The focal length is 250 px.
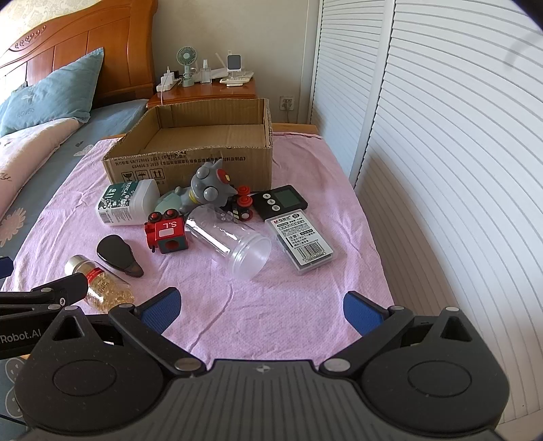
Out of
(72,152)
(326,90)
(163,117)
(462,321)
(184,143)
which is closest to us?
(462,321)

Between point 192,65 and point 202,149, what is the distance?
3.770ft

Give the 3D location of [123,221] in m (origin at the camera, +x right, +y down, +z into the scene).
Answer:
(-0.194, -0.016, 0.311)

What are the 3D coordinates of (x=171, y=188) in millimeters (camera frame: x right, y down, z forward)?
(-137, -66, 355)

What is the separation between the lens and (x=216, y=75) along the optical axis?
1.075 metres

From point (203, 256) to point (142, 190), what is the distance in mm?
127

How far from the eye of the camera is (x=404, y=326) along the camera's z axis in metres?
0.071

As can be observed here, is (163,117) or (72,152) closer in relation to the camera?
(163,117)

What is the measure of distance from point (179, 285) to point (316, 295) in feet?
0.490

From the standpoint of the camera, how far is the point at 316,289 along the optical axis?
266 mm

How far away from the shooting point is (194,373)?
0.175 ft

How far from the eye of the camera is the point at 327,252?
0.941 feet

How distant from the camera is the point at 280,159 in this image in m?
0.447

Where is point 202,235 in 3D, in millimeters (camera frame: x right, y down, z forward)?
(-65, 3, 268)

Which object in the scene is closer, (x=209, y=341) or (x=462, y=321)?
(x=462, y=321)

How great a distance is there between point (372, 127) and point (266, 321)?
0.618 m

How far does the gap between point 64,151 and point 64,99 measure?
1.103ft

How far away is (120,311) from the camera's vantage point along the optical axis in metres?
0.079

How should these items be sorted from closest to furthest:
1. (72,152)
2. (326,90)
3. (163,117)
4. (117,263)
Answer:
1. (117,263)
2. (163,117)
3. (72,152)
4. (326,90)

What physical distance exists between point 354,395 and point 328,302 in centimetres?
21.8

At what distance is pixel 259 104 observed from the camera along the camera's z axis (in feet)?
1.628

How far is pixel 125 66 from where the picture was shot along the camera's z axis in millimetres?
897

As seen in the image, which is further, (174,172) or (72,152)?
(72,152)
